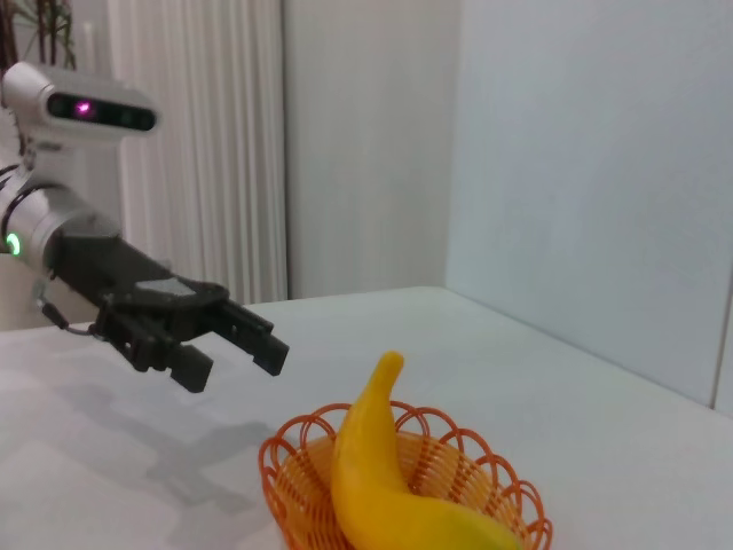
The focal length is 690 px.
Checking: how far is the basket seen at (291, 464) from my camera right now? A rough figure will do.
38 centimetres

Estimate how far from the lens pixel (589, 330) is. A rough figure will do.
69 centimetres

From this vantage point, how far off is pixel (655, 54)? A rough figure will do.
59 centimetres

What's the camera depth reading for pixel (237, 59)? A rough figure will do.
159 centimetres

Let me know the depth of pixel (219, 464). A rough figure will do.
46 centimetres

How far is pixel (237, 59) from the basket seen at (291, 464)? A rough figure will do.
137 centimetres

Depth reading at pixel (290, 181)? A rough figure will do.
178 centimetres

